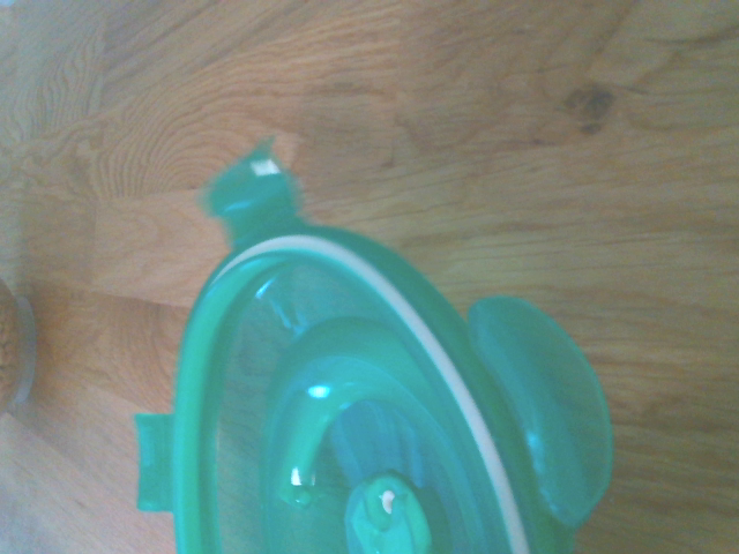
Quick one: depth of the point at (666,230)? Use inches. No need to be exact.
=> ~5 in
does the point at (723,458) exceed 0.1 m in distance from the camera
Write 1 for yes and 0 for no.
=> 1
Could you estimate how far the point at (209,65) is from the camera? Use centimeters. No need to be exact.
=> ~29 cm
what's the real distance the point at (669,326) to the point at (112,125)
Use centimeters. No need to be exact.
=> ~31 cm
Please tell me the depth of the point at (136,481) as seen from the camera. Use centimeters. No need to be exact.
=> ~33 cm
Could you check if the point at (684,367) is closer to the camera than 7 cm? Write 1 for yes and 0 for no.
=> 0
